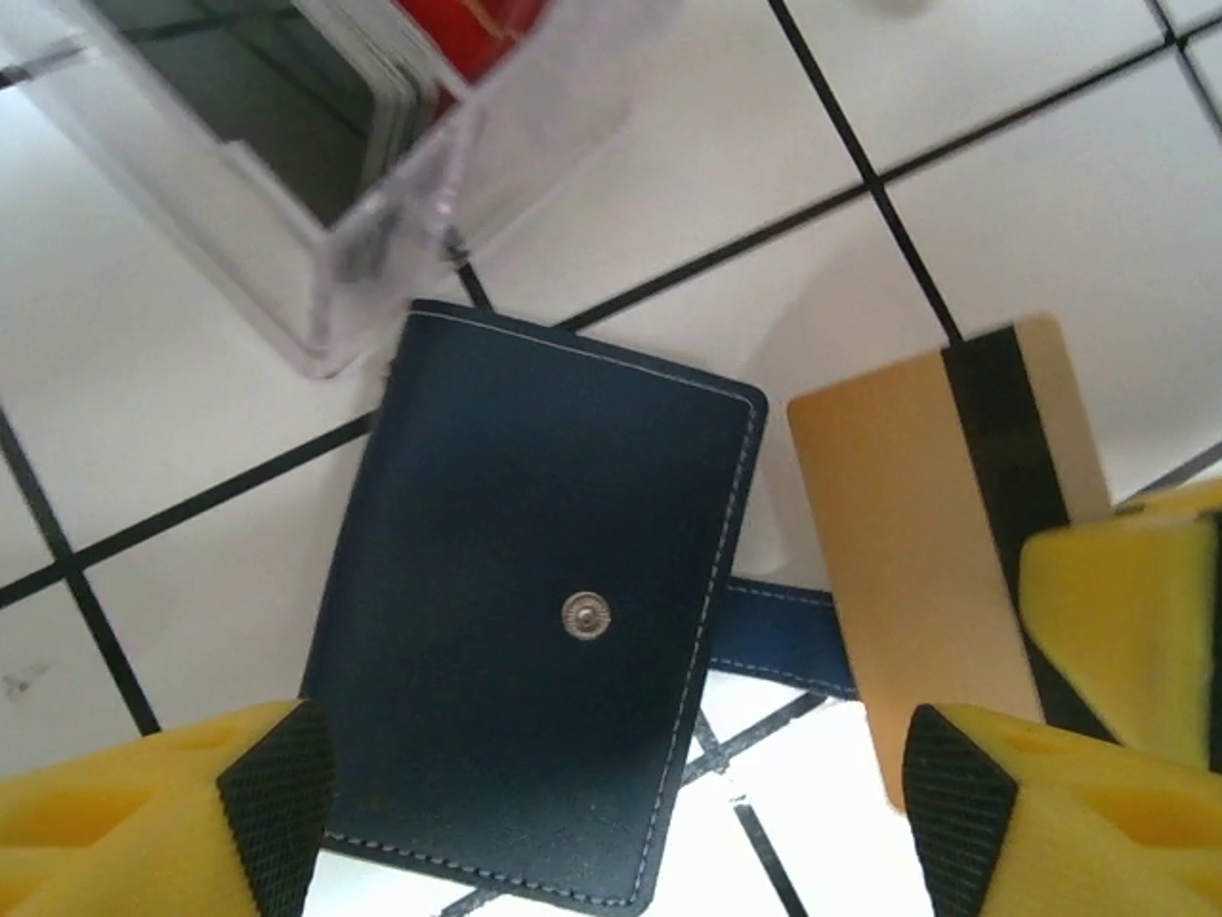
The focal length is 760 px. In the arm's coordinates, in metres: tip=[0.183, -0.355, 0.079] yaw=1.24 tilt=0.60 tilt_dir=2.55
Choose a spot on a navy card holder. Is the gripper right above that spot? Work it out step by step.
Navy card holder: pixel (535, 612)
Where the gripper would land: (566, 670)
Gap right in the image ≈ -0.006 m
Gap up in the image ≈ 0.012 m
Image right, in the arm's axes = (cos(yaw), sin(yaw)) = (cos(1.24), sin(1.24)) = (0.325, 0.946)
Image up, in the arm's axes = (-sin(yaw), cos(yaw)) = (-0.946, 0.325)
Move = gap right * image right + gap up * image up = -0.006 * (0.325, 0.946) + 0.012 * (-0.946, 0.325) = (-0.013, -0.002) m
Target = tip + move = (0.183, -0.355) + (-0.013, -0.002) = (0.170, -0.357) m
Distance to move = sqrt((-0.013)^2 + (-0.002)^2) = 0.013 m
Lined up (within 0.02 m)? 0.013 < 0.02, so yes
